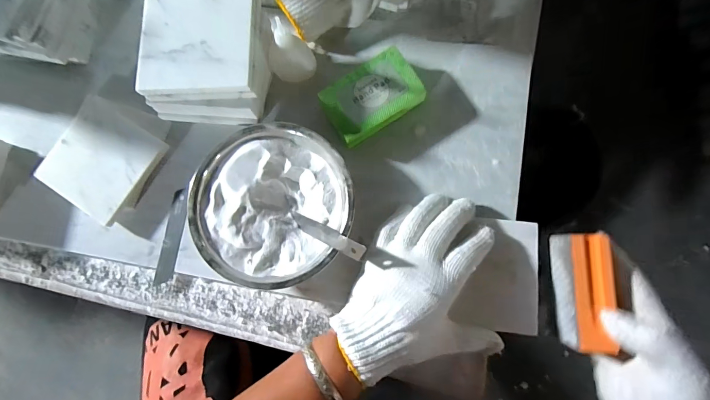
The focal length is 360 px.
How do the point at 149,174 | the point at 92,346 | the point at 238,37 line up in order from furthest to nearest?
1. the point at 92,346
2. the point at 149,174
3. the point at 238,37

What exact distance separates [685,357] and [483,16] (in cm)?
35.4

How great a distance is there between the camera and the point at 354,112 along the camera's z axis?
0.347 m

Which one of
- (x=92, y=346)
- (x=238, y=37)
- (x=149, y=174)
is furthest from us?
(x=92, y=346)

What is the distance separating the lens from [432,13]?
1.292 feet

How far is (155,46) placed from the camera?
11.83 inches

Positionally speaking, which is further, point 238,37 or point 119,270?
point 119,270

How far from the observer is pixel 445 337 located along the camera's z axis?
0.310 metres

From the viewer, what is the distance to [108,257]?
0.365m

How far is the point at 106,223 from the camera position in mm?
345

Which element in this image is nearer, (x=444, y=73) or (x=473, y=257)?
(x=473, y=257)

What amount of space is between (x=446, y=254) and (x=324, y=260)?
10.6 cm

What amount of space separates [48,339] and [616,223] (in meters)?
1.801

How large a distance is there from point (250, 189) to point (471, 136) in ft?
0.740

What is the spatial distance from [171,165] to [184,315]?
0.157 meters

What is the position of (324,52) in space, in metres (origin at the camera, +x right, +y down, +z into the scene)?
(-0.033, -0.161, 0.387)

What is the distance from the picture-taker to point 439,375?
0.355 m

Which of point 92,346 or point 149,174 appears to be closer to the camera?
point 149,174

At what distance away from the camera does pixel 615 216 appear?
4.042ft

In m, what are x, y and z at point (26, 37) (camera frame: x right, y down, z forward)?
(-0.312, -0.154, 0.324)

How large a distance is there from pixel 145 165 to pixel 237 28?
0.170 meters

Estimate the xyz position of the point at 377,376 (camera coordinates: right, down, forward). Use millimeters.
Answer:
(18, 142, 295)

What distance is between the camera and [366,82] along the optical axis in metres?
0.350
